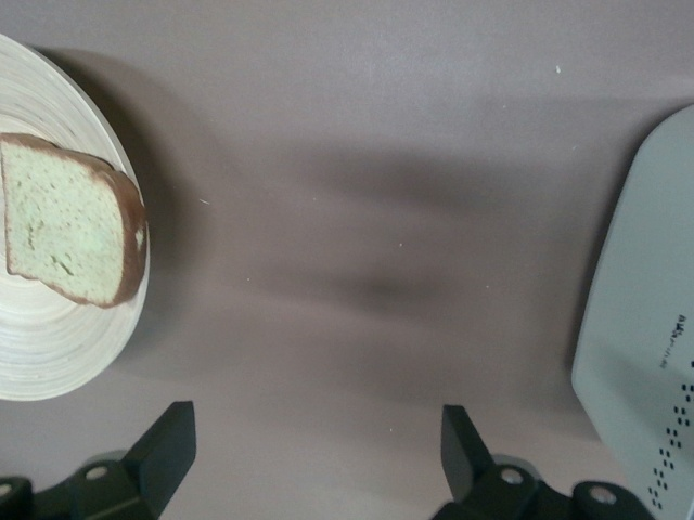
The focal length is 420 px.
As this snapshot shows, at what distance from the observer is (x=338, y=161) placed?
33.5 cm

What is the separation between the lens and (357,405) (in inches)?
15.98

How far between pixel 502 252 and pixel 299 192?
172 millimetres

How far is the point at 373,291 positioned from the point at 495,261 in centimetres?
10.4

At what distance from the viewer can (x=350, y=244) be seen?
13.98 inches

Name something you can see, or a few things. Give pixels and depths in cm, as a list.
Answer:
- plate [55,347]: 40.6 cm

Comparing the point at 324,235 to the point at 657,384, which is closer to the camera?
the point at 657,384

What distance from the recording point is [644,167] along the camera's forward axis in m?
0.27

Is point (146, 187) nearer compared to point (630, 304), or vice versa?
point (630, 304)

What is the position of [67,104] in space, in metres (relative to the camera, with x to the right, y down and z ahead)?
(-0.220, -0.123, 0.325)

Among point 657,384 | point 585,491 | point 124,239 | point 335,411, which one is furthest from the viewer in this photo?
point 335,411

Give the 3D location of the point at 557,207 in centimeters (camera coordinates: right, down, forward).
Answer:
(15.9, -4.2, 32.0)

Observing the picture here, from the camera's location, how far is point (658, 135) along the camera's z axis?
0.27 metres

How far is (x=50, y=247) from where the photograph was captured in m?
0.35

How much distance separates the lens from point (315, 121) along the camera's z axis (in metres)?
0.33

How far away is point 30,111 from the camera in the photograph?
0.34 m

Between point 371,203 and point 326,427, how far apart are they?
23.2cm

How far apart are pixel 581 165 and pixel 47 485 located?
67.9 centimetres
